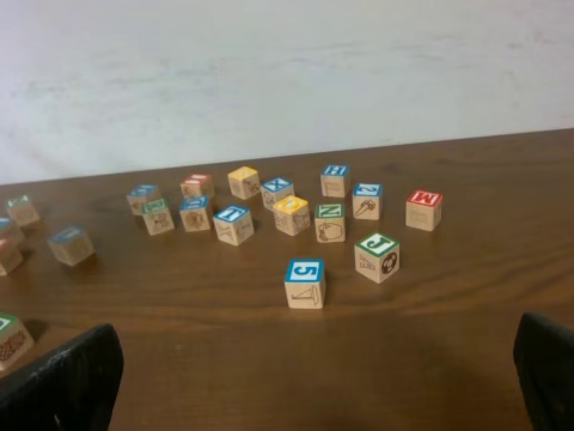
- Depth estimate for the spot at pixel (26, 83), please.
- 58.4 centimetres
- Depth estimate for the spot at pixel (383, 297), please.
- 33.0 centimetres
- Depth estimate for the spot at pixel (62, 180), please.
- 66.0 centimetres
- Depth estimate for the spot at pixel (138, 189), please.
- 51.3 centimetres
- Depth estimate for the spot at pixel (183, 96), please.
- 58.1 centimetres
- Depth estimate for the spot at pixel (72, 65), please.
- 56.7 centimetres
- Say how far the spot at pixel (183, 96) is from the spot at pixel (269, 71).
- 13.4 centimetres
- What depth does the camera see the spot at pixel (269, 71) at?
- 55.6 centimetres
